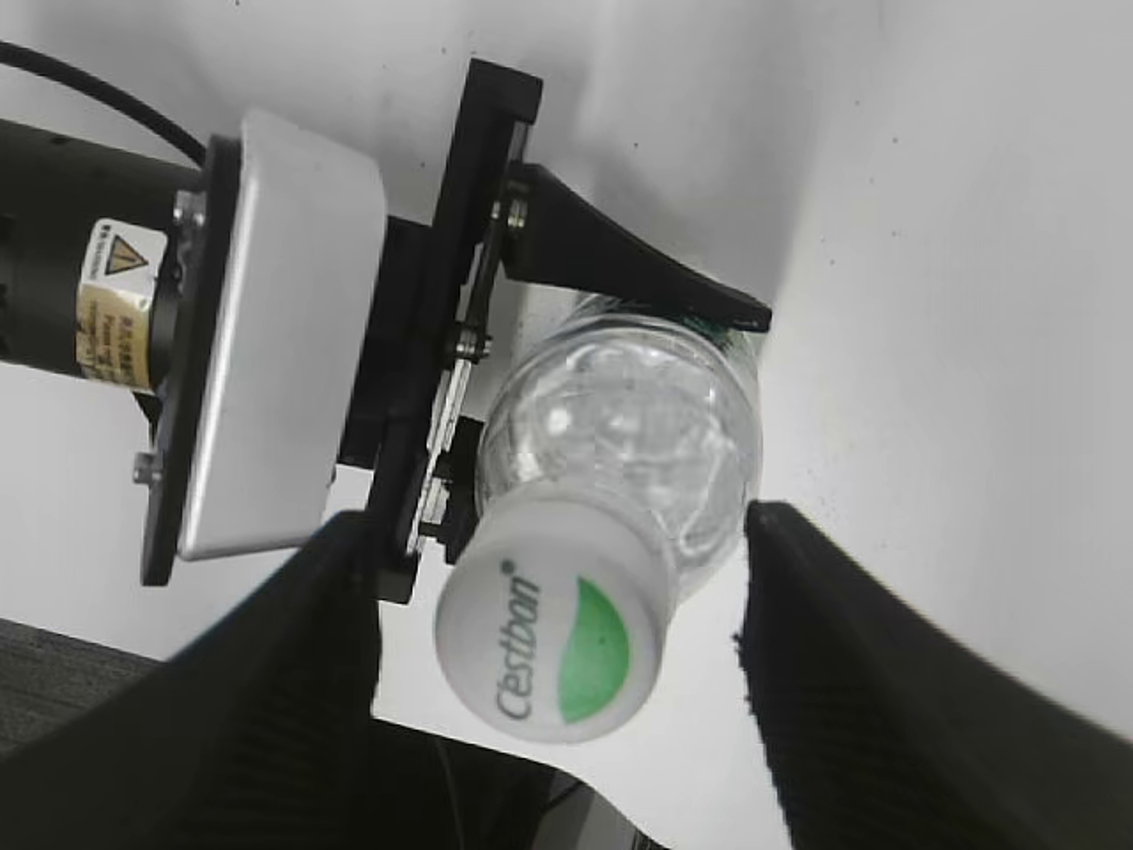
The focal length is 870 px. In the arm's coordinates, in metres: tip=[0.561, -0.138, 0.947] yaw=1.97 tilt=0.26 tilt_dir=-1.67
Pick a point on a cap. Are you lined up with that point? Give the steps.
Cap: pixel (551, 634)
Going straight down, the gripper lands at: (561, 575)
Error right in the image ≈ 0.001 m
Error up in the image ≈ -0.004 m
Image right, in the arm's axes = (cos(yaw), sin(yaw)) = (cos(1.97), sin(1.97)) = (-0.389, 0.921)
Image up, in the arm's axes = (-sin(yaw), cos(yaw)) = (-0.921, -0.389)
Move = error right * image right + error up * image up = 0.001 * (-0.389, 0.921) + (-0.004) * (-0.921, -0.389) = (0.003, 0.002) m
New position = tip + move = (0.561, -0.138) + (0.003, 0.002) = (0.564, -0.136) m
Distance to move = sqrt(0.003^2 + 0.002^2) = 0.004 m
Lined up (within 0.02 m)? 0.004 < 0.02, so yes
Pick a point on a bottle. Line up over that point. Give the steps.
Bottle: pixel (629, 434)
Going straight down, the gripper lands at: (561, 575)
Error right in the image ≈ 0.003 m
Error up in the image ≈ 0.005 m
Image right, in the arm's axes = (cos(yaw), sin(yaw)) = (cos(1.97), sin(1.97)) = (-0.389, 0.921)
Image up, in the arm's axes = (-sin(yaw), cos(yaw)) = (-0.921, -0.389)
Move = error right * image right + error up * image up = 0.003 * (-0.389, 0.921) + 0.005 * (-0.921, -0.389) = (-0.006, 0.001) m
New position = tip + move = (0.561, -0.138) + (-0.006, 0.001) = (0.555, -0.137) m
Distance to move = sqrt((-0.006)^2 + 0.001^2) = 0.006 m
Lined up already (within 0.02 m)? 0.006 < 0.02, so yes
